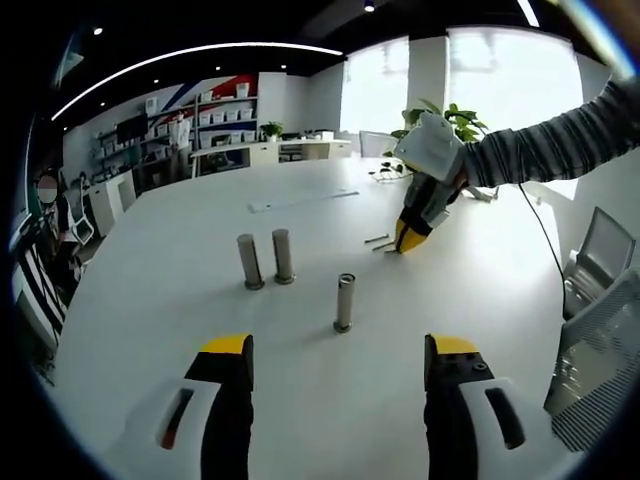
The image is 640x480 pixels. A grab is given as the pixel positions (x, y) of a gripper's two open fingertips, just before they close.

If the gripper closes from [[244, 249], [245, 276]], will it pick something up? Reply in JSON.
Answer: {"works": true}

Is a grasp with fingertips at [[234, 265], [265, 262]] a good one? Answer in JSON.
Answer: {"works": true}

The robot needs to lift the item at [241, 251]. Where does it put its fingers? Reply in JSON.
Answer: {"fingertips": [[232, 265], [266, 258]]}

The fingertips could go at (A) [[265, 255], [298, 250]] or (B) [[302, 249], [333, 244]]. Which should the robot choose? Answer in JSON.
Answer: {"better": "A", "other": "misses"}

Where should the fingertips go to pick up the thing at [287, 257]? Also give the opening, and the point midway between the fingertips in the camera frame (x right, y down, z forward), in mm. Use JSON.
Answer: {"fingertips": [[264, 255], [300, 256]], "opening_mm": 43, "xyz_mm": [-58, 14, 240]}

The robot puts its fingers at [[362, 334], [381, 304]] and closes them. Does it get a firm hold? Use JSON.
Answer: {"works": false, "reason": "misses"}

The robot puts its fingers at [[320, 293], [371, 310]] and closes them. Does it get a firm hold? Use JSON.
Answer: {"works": true}

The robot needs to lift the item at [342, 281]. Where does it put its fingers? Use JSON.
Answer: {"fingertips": [[330, 317], [355, 291]]}

